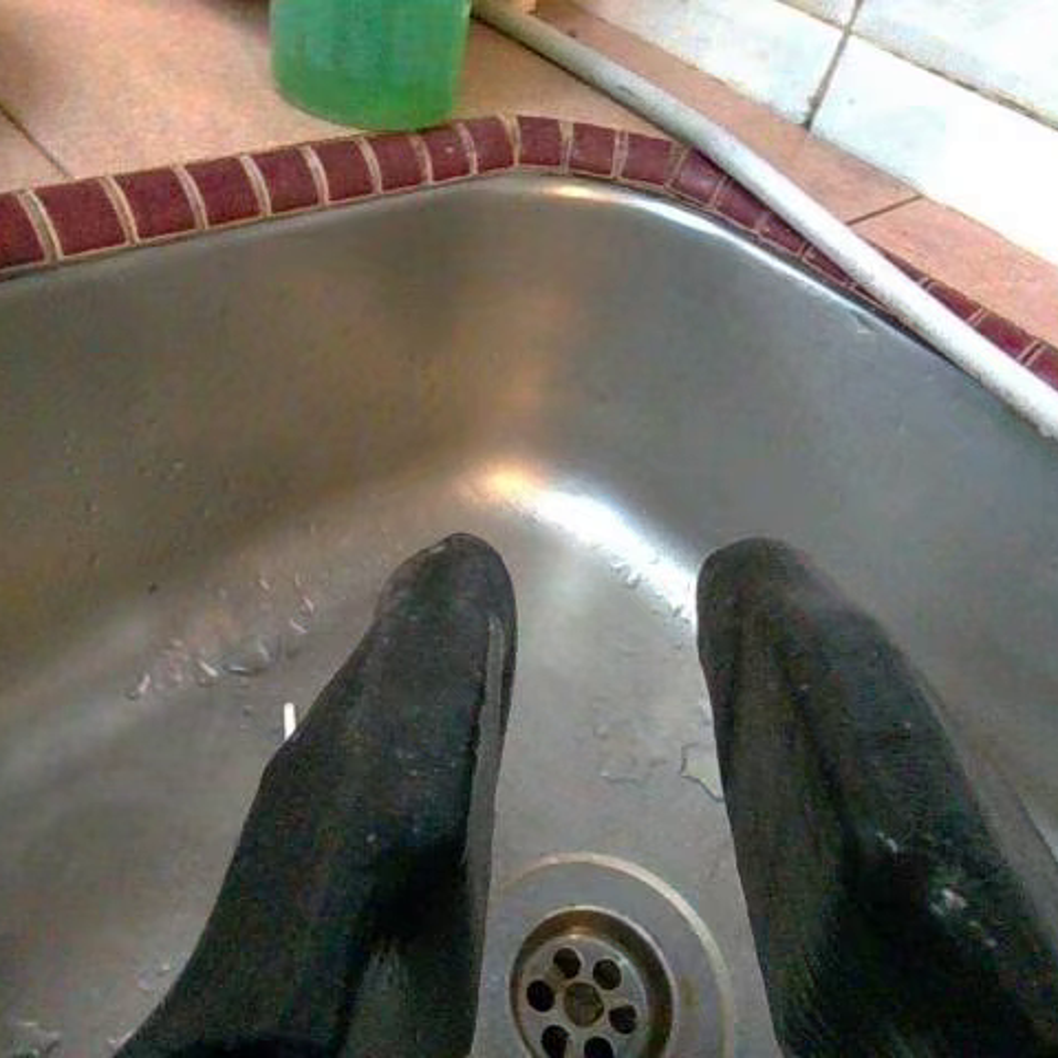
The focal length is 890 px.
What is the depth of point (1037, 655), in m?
0.271
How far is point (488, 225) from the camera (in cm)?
28.9
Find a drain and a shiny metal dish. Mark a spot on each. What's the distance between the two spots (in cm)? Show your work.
Drain: pixel (613, 975), depth ≈ 27.0 cm
Shiny metal dish: pixel (128, 486), depth ≈ 25.4 cm
Offset in the image plane ≈ 20.5 cm
Depth offset = 27.0 − 25.4 = 1.6 cm
Distance = √(offset in the image plane² + depth offset²) = √(20.5² + 1.6²) = 20.6 cm
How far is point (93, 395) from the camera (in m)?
0.227
